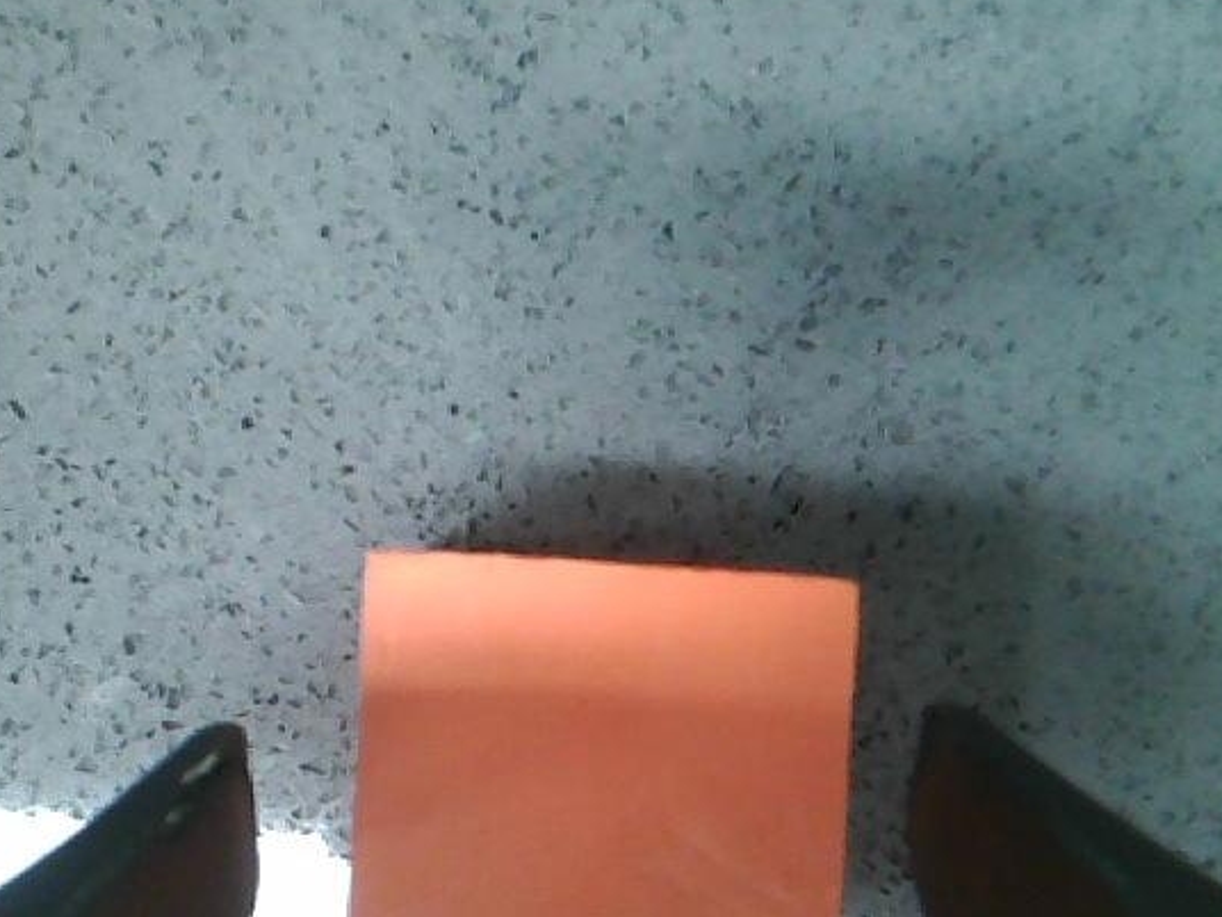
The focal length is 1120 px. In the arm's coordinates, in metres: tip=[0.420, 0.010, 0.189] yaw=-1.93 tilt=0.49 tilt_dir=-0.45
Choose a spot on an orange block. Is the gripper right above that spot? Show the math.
Orange block: at (600, 806)
Where the gripper would land: (602, 782)
Offset right in the image ≈ 0.000 m
Offset up in the image ≈ -0.002 m
Image right, in the arm's axes = (cos(yaw), sin(yaw)) = (cos(-1.93), sin(-1.93)) = (-0.352, -0.936)
Image up, in the arm's axes = (-sin(yaw), cos(yaw)) = (0.936, -0.352)
Move = offset right × image right + offset up × image up = 0.000 × (-0.352, -0.936) + (-0.002) × (0.936, -0.352) = (-0.002, 0.001) m
Target = tip + move = (0.420, 0.010) + (-0.002, 0.001) = (0.418, 0.011) m
Distance to move = √((-0.002)² + 0.001²) = 0.002 m
Lined up (within 0.02 m)? 0.002 < 0.02, so yes
